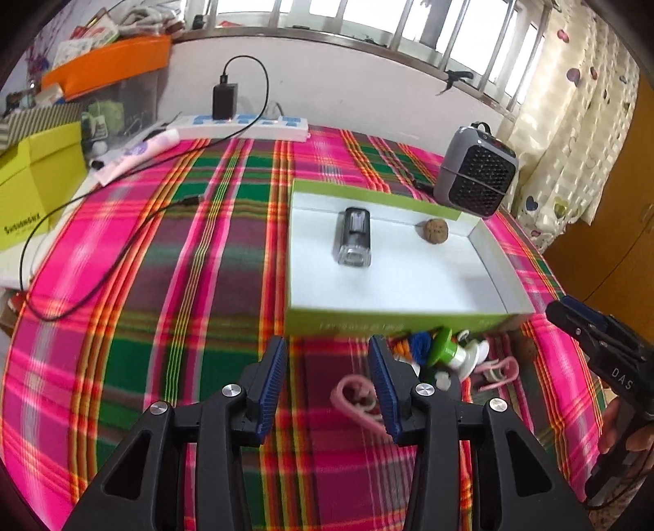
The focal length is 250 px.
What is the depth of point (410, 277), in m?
0.224
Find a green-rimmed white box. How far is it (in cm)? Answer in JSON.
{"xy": [409, 282], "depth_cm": 22.0}
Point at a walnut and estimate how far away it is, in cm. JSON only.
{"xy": [437, 232], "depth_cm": 24.9}
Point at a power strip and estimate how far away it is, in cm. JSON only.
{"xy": [245, 123], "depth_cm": 34.5}
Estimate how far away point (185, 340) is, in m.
0.144
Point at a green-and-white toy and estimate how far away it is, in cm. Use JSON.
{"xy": [450, 351], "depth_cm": 15.4}
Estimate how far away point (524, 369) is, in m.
0.183
